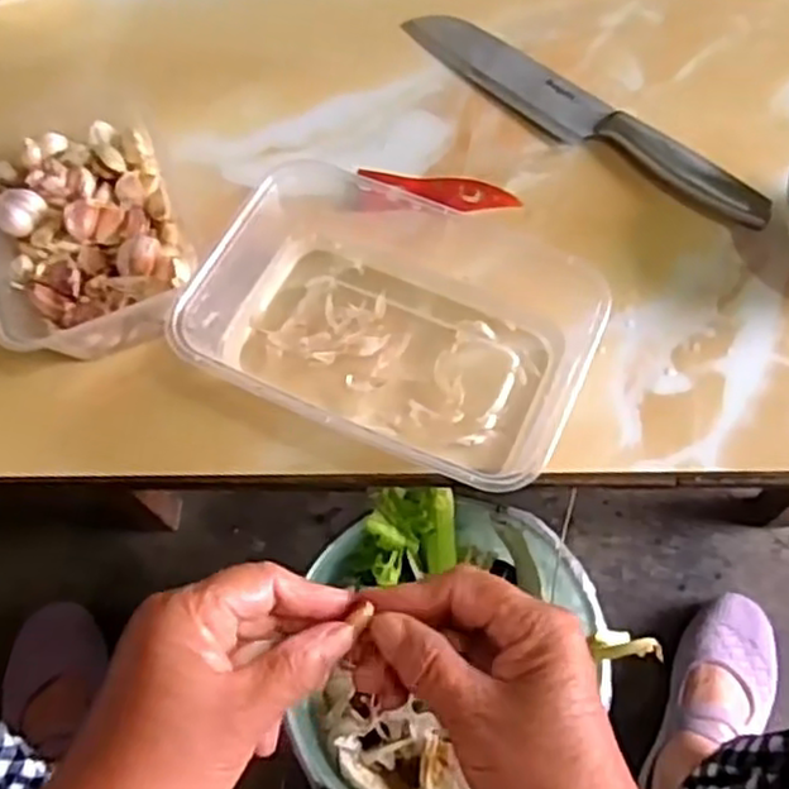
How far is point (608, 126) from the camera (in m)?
0.57
